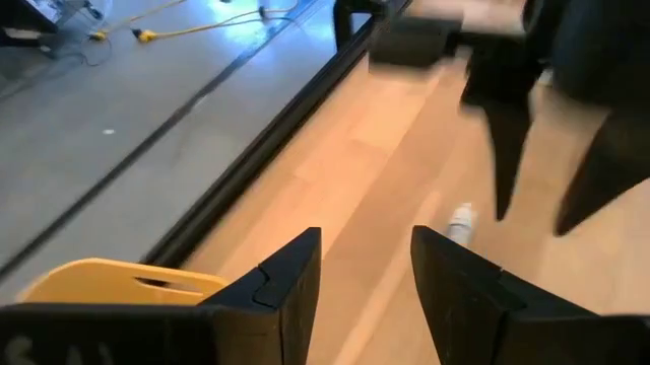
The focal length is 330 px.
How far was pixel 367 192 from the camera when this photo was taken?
290 mm

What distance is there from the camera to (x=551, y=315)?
0.054 metres

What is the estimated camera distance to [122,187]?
1.493 metres

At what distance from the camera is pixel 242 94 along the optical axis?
1786 millimetres

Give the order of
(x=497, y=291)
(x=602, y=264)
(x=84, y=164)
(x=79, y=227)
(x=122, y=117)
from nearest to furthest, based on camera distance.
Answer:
(x=497, y=291)
(x=602, y=264)
(x=79, y=227)
(x=84, y=164)
(x=122, y=117)

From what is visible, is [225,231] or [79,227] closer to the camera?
[225,231]

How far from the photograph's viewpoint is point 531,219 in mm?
258

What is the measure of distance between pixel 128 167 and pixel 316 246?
1762mm

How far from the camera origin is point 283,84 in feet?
5.866

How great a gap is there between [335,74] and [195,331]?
14.58 inches

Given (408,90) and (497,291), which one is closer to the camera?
(497,291)

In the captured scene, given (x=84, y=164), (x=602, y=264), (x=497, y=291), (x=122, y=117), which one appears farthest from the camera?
(x=122, y=117)

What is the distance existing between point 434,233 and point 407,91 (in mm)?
293

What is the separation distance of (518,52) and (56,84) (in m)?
2.712

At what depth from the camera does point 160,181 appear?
4.854ft

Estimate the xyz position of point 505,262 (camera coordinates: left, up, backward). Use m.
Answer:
(-0.132, -0.057, -0.241)

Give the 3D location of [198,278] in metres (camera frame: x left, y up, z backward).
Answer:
(0.079, -0.057, -0.201)

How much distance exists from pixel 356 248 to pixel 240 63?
6.431 feet

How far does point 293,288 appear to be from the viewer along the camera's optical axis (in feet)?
0.214

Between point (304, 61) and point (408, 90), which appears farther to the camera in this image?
point (304, 61)

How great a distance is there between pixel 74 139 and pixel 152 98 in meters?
0.452

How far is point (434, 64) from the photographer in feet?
0.480

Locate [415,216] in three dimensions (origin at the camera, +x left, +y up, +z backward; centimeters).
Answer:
(-7.3, -2.6, -27.1)
